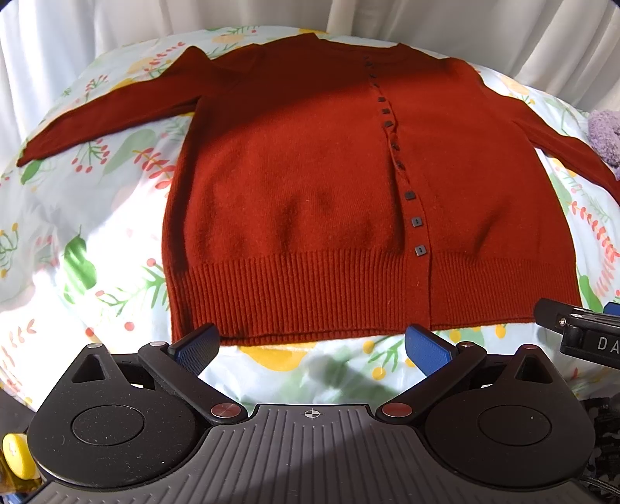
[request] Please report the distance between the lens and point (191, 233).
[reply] Maybe 0.243 m.
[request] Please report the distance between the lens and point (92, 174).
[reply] Maybe 0.291 m.
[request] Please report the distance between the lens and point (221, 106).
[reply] Maybe 0.324 m.
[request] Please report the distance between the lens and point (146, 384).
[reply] Maybe 0.083 m.
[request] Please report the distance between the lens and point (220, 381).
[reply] Maybe 0.195 m.
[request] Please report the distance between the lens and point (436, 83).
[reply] Maybe 0.382 m.
